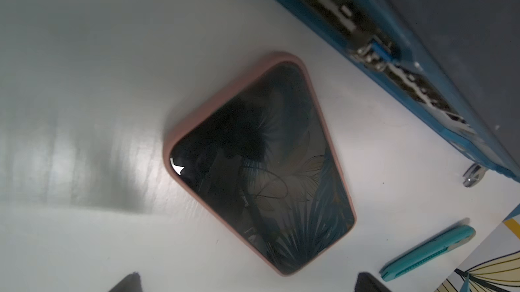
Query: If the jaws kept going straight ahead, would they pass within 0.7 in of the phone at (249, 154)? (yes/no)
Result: no
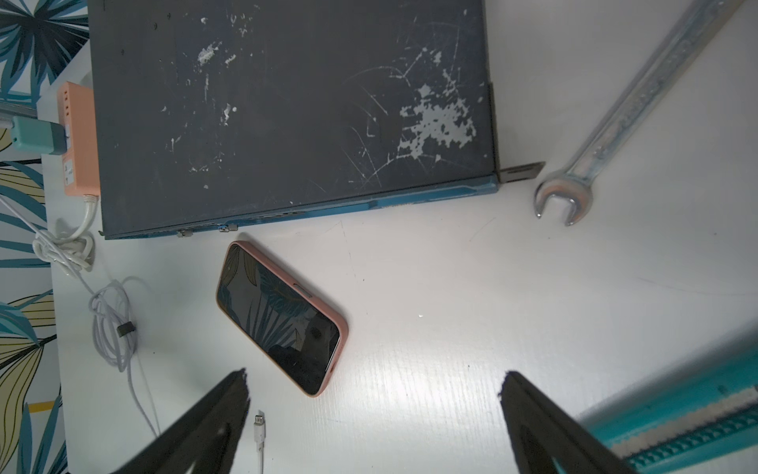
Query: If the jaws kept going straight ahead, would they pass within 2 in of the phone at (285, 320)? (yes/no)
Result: no
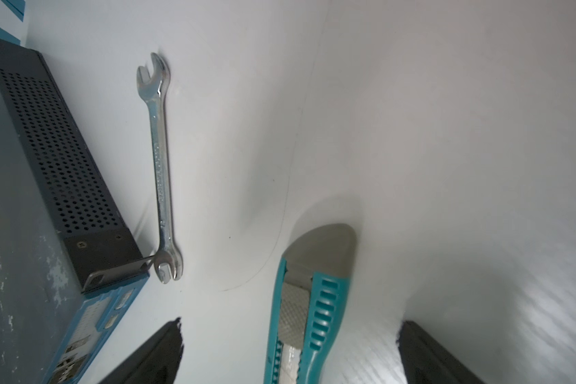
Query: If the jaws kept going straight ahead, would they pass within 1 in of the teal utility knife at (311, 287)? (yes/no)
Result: yes
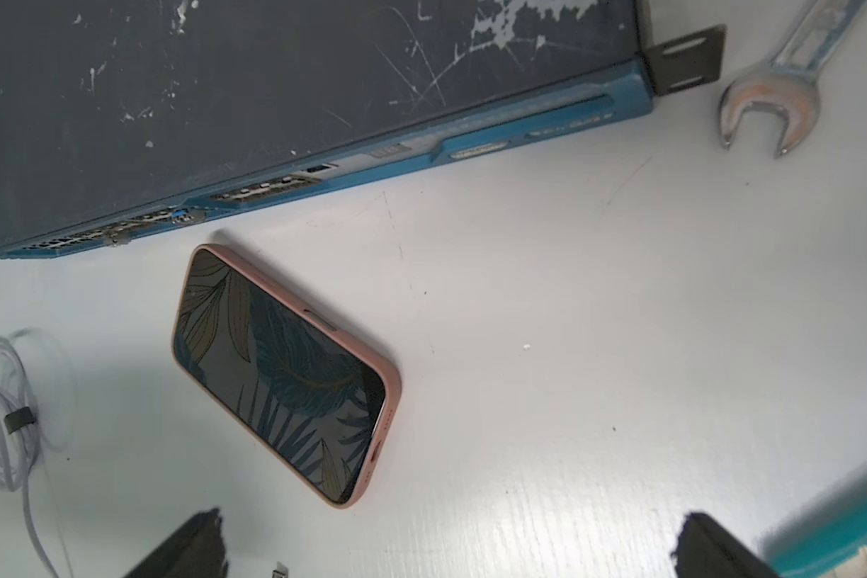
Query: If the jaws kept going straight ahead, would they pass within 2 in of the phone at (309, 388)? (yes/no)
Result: no
